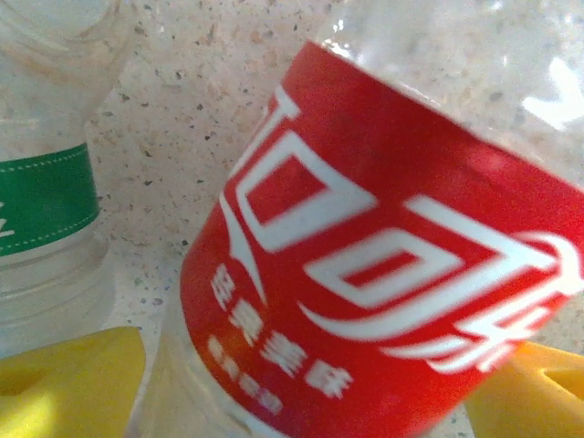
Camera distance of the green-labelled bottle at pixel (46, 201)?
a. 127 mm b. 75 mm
b
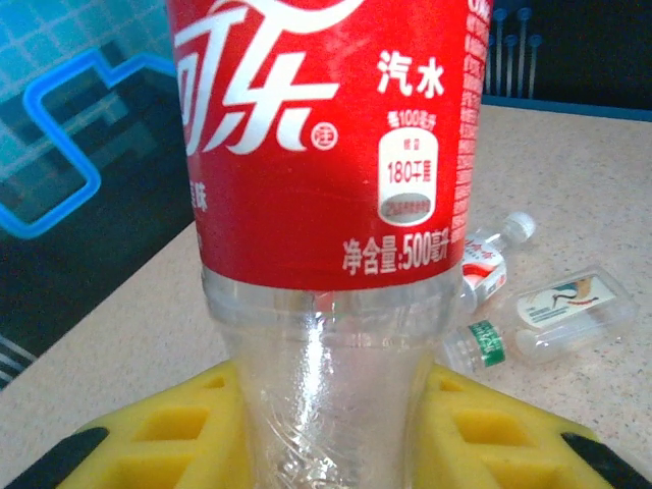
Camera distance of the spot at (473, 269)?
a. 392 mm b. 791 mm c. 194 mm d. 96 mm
a
